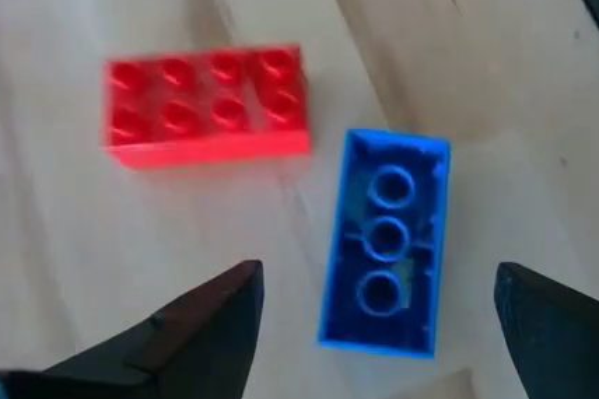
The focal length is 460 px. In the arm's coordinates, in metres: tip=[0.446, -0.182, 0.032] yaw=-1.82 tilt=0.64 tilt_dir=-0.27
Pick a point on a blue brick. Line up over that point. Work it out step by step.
Blue brick: at (385, 241)
Where the gripper would land: (380, 295)
Gap right in the picture ≈ 0.001 m
Gap up in the picture ≈ 0.016 m
Picture right, in the arm's axes = (cos(yaw), sin(yaw)) = (cos(-1.82), sin(-1.82)) = (-0.247, -0.969)
Picture up, in the arm's axes = (-sin(yaw), cos(yaw)) = (0.969, -0.247)
Move = gap right · picture right + gap up · picture up = 0.001 · (-0.247, -0.969) + 0.016 · (0.969, -0.247) = (0.015, -0.005) m
Target = tip + move = (0.446, -0.182) + (0.015, -0.005) = (0.461, -0.187) m
Distance to move = √(0.015² + (-0.005)²) = 0.016 m
Lined up before the move (within 0.02 m)? 0.016 < 0.02, so yes
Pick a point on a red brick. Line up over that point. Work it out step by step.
Red brick: at (207, 104)
Where the gripper would land: (380, 295)
Gap right in the picture ≈ -0.055 m
Gap up in the picture ≈ 0.058 m
Picture right, in the arm's axes = (cos(yaw), sin(yaw)) = (cos(-1.82), sin(-1.82)) = (-0.247, -0.969)
Picture up, in the arm's axes = (-sin(yaw), cos(yaw)) = (0.969, -0.247)
Move = gap right · picture right + gap up · picture up = -0.055 · (-0.247, -0.969) + 0.058 · (0.969, -0.247) = (0.070, 0.039) m
Target = tip + move = (0.446, -0.182) + (0.070, 0.039) = (0.516, -0.143) m
Distance to move = √(0.070² + 0.039²) = 0.080 m
Lined up before the move (within 0.02 m)? 0.080 ≥ 0.02, so no
